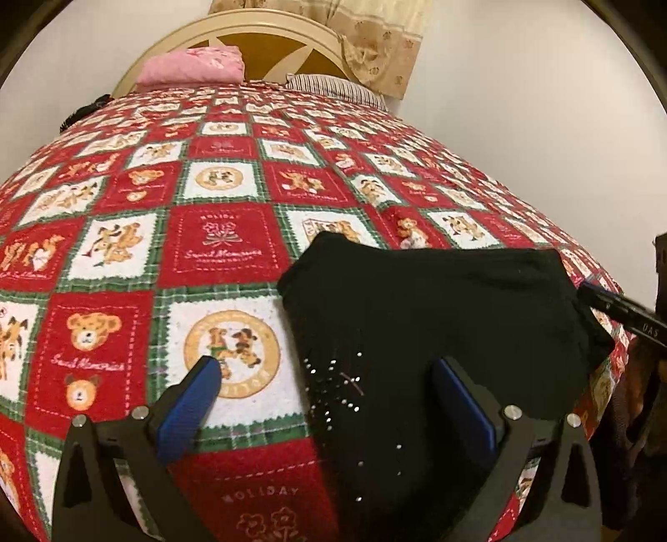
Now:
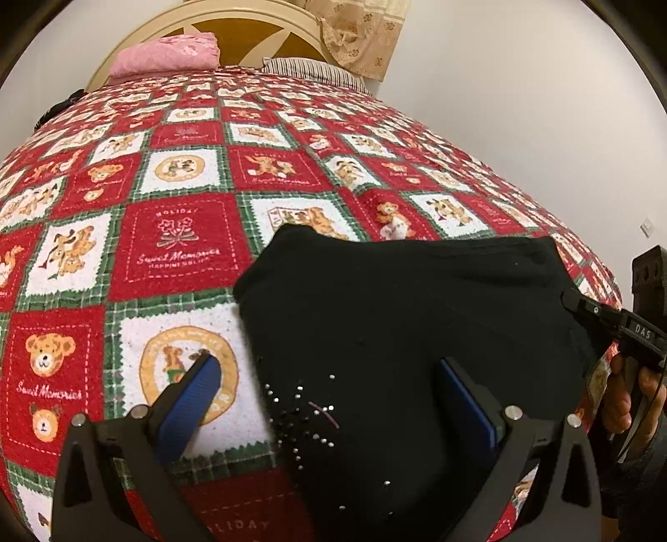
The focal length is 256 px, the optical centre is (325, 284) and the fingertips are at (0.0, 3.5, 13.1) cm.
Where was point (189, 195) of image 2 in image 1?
[230, 203]
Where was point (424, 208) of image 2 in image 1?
[440, 224]
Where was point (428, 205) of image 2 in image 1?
[444, 222]
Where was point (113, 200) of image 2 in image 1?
[157, 202]
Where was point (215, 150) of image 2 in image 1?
[251, 164]
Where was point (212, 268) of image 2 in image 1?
[255, 265]
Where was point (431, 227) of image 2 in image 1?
[446, 241]
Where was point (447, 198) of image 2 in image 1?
[461, 215]
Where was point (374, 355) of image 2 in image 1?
[398, 342]
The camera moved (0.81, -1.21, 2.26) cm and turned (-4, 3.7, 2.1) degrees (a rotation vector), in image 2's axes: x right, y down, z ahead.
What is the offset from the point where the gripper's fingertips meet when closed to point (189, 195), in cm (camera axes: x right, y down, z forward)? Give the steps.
In image 1: (230, 203)
Lens distortion: too large to triangulate
Depth by eye ~ 17.6 cm
Right of the camera ~ -11.0 cm
Down from the camera ~ -7.2 cm
Offset = (right, down, depth) - fingertips = (-11.0, -7.2, 17.6) - (0.0, 3.5, 13.1) = (-11.0, -10.7, 4.5) cm
Would closing now pinch that exact spot? no
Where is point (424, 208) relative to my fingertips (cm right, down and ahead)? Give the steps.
In image 1: (440, 224)
Lens distortion: small
Corrected for the turn = (440, 224) rotated by (4, -3.7, -2.1) degrees = (420, 203)
Disparity in y = 203 - 208 = -5 px, too small to triangulate
Depth by eye ~ 24.6 cm
Right of the camera ~ 10.4 cm
Down from the camera ~ -8.1 cm
Offset = (right, down, depth) - fingertips = (10.4, -8.1, 24.6) - (0.0, 3.5, 13.1) = (10.4, -11.6, 11.5) cm
Would closing now pinch that exact spot? no
